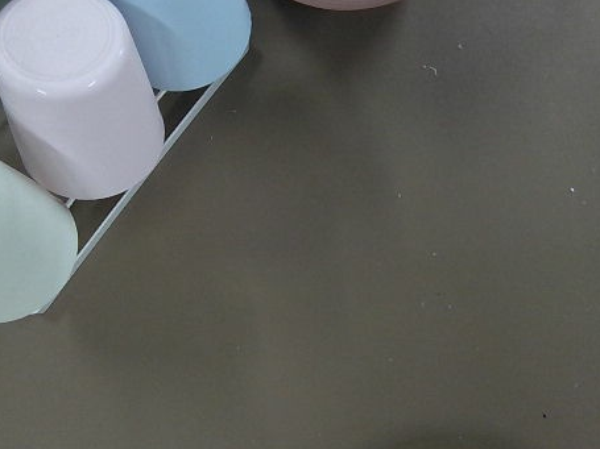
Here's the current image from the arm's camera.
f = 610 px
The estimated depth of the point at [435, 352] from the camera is 40.5 cm.
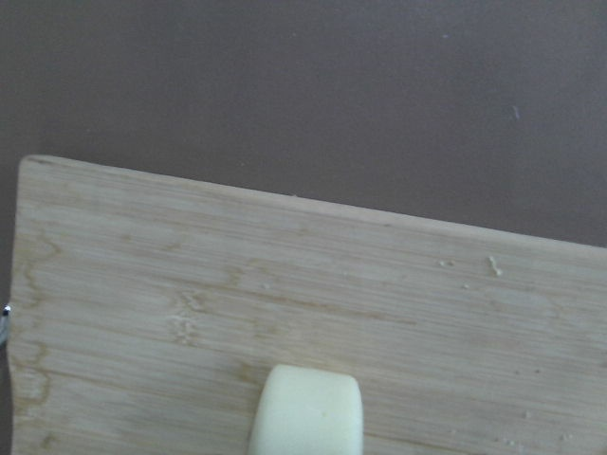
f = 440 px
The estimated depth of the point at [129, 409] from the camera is 18.1 cm.
